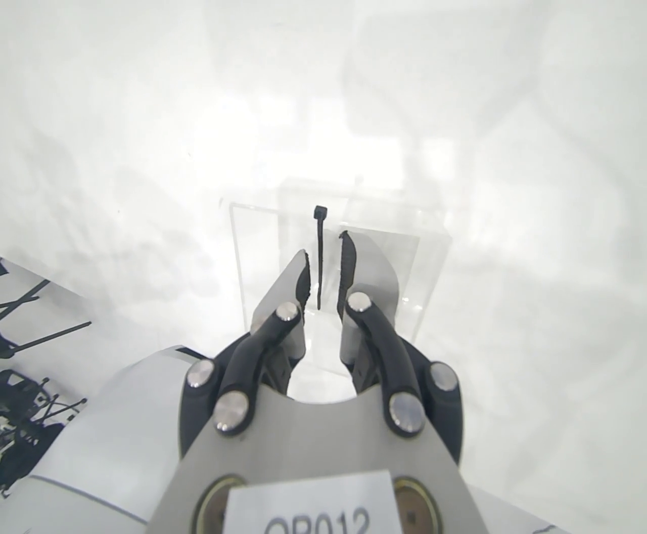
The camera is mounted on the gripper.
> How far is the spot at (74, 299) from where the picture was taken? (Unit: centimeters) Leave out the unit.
171.4
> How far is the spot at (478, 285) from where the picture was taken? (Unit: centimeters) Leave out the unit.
12.6
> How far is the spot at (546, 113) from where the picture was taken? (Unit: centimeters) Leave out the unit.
8.9
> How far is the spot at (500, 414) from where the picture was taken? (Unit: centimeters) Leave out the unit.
15.8
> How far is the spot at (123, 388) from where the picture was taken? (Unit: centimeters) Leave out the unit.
38.3
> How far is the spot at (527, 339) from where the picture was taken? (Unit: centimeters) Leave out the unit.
13.0
